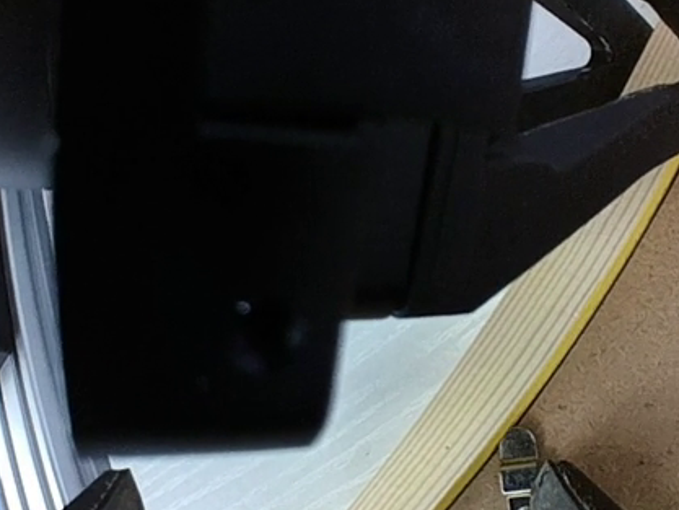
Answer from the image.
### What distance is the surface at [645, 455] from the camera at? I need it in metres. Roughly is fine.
roughly 0.10 metres

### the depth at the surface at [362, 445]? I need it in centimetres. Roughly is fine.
roughly 14 centimetres

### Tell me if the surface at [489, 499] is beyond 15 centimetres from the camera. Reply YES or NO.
NO

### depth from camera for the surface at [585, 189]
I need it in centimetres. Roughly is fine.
roughly 6 centimetres

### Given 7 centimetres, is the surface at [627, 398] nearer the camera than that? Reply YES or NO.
NO

